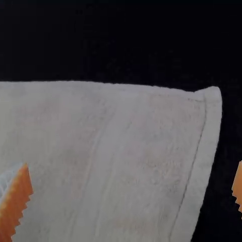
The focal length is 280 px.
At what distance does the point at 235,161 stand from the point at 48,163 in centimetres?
14.6

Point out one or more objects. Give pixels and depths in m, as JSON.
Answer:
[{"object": "towel", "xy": [89, 152], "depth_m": 0.213}]

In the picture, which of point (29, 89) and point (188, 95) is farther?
point (29, 89)

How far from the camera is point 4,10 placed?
42.2 cm

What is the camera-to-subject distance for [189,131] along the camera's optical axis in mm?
196

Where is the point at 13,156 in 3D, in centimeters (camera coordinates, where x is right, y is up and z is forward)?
(-10.0, -3.3, 23.8)

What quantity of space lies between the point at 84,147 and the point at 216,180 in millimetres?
103

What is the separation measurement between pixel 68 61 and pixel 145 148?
140mm

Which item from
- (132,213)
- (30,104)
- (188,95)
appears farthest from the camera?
(30,104)

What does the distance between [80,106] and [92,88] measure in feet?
0.07

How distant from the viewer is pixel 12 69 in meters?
0.32

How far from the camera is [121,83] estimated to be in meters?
0.24

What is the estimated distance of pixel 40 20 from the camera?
35.0cm

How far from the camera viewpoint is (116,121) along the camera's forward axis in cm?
21.9

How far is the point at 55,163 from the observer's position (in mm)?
219

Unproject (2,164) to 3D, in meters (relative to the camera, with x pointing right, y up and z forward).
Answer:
(-0.112, -0.040, 0.239)

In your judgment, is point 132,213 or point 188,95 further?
point 188,95

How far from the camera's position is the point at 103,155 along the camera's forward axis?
0.21 m
